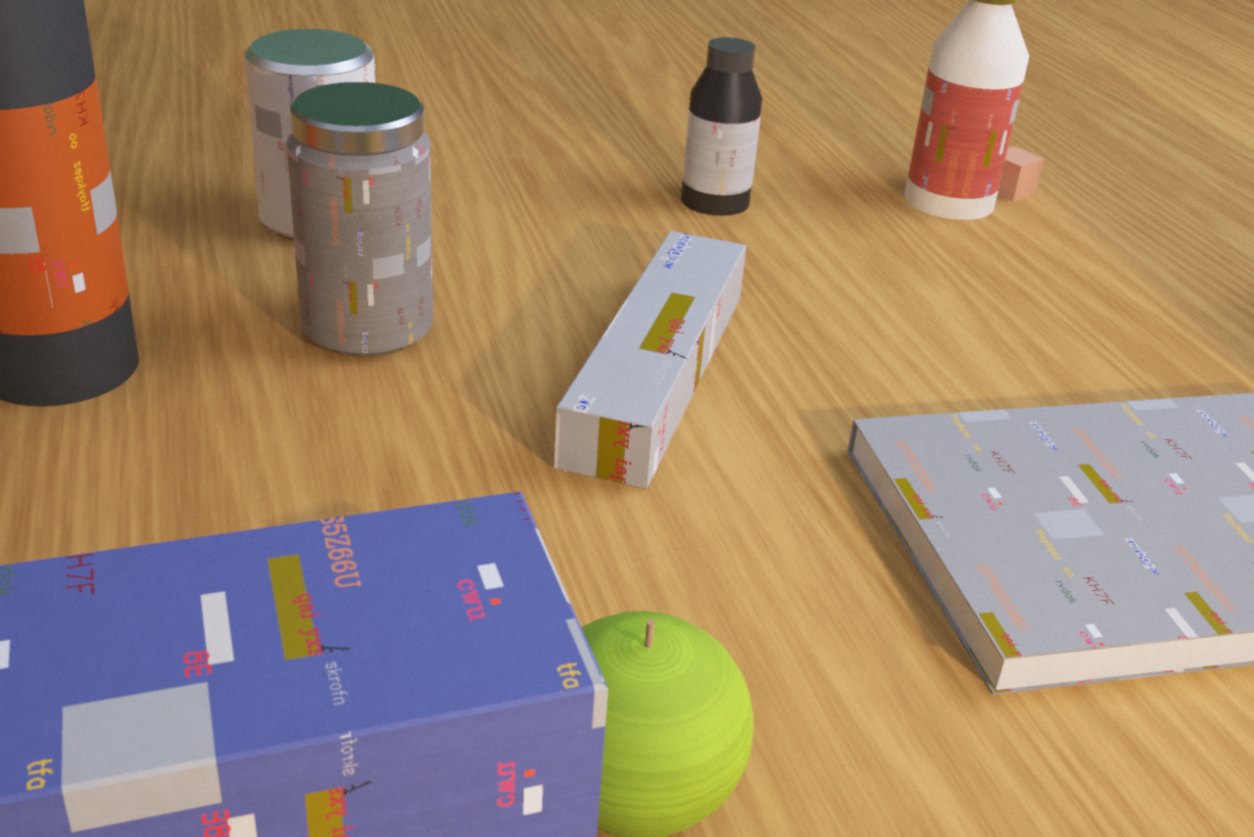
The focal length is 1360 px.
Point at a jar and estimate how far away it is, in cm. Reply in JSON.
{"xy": [361, 217], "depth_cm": 66.8}
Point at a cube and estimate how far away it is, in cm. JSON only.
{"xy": [1020, 174], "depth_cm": 93.6}
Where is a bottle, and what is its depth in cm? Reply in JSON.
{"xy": [722, 130], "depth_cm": 86.3}
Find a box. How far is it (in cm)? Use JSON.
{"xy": [650, 362], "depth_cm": 66.3}
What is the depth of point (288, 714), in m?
0.234
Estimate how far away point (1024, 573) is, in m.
0.570
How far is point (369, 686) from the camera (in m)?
0.241
